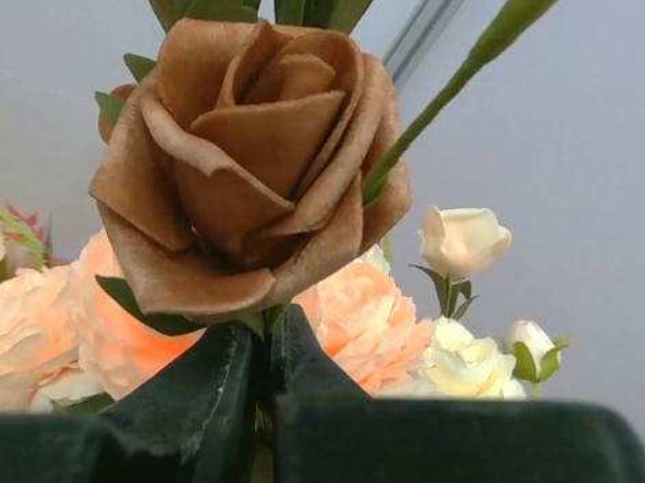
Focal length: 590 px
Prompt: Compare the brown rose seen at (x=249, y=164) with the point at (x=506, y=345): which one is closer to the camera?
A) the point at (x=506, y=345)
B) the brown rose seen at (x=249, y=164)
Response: B

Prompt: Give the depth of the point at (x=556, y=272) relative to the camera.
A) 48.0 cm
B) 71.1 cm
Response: A

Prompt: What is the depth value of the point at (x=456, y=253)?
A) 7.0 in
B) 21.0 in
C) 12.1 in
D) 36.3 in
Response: C

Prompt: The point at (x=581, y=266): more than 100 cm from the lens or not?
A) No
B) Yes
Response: A

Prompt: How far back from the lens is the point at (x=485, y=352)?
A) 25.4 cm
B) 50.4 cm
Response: A

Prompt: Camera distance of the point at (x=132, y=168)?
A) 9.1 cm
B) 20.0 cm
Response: A

